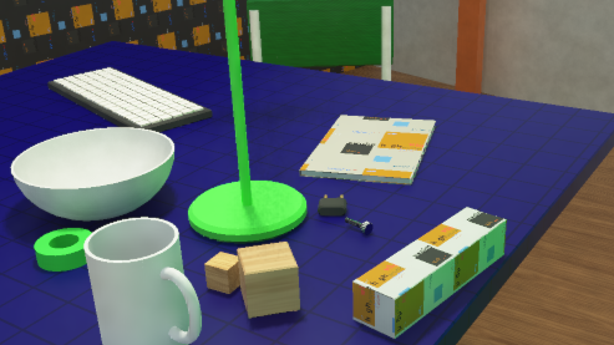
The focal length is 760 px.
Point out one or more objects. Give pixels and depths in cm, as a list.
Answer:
- cube (269,279): 68.7 cm
- keyboard (128,100): 126.5 cm
- box (427,272): 68.2 cm
- bowl (95,167): 99.1 cm

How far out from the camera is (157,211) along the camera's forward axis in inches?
36.03

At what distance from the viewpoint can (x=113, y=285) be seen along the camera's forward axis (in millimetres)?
609

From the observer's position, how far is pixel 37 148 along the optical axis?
951 millimetres

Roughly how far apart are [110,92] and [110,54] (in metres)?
0.339

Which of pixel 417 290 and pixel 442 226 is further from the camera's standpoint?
pixel 442 226

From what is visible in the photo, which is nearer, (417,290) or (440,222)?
(417,290)

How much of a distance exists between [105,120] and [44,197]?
0.409 meters

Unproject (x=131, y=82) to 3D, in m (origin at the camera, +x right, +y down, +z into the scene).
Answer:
(-0.313, -0.160, 1.361)

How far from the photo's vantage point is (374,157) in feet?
3.327

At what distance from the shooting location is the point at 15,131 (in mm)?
1200

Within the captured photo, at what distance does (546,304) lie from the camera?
2.215 meters

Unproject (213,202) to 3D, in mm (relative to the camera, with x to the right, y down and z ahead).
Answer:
(-109, 35, 889)

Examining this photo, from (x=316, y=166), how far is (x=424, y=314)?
34.9cm

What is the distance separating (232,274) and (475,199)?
0.327 m

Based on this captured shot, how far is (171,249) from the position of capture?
2.036 feet

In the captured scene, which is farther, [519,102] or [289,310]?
[519,102]

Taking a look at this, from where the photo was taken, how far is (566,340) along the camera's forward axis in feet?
6.741
